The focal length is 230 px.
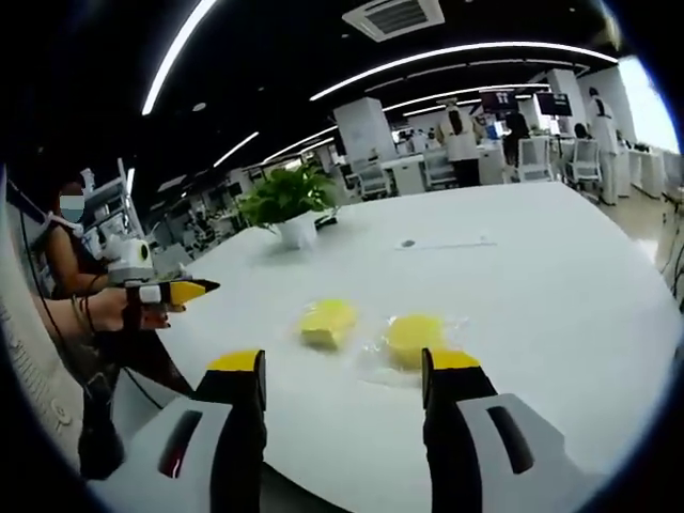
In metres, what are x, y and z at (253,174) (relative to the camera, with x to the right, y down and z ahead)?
(-2.387, -2.092, 5.451)

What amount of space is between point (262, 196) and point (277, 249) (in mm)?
280

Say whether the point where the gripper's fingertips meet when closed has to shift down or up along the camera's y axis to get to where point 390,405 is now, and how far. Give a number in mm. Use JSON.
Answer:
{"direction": "down", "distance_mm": 134}

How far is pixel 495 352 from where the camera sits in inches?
9.21

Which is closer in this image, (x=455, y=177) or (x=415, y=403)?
(x=415, y=403)

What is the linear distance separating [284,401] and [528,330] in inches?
14.79

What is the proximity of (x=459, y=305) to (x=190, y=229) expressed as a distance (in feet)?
21.032

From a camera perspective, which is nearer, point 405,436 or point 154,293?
point 405,436

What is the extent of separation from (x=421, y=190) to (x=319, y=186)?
265.4cm

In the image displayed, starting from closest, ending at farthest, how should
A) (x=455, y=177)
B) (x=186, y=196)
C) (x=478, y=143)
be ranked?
(x=478, y=143) < (x=455, y=177) < (x=186, y=196)

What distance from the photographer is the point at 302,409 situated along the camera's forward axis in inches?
10.06

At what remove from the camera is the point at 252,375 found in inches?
3.10

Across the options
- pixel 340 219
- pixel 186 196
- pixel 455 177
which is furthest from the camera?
pixel 186 196

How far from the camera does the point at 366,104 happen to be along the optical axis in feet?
16.023

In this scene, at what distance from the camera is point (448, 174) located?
285.0 centimetres

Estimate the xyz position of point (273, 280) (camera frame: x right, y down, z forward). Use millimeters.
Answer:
(-226, 89, 702)

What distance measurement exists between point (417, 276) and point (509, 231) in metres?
0.307

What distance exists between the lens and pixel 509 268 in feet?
1.202

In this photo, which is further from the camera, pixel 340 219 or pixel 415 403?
pixel 340 219

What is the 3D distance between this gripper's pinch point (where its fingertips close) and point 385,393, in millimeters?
181

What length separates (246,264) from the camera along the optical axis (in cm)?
96.7

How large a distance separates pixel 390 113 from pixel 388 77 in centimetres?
140.8

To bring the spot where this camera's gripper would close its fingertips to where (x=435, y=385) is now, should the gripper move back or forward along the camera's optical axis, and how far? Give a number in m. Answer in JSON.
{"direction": "back", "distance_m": 0.058}

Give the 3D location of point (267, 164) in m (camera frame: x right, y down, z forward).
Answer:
(-2.000, -2.358, 5.428)

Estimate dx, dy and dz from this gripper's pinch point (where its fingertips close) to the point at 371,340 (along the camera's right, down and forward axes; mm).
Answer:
(35, 88, 220)

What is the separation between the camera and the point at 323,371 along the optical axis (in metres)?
0.315

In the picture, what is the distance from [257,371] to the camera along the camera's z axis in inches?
3.22
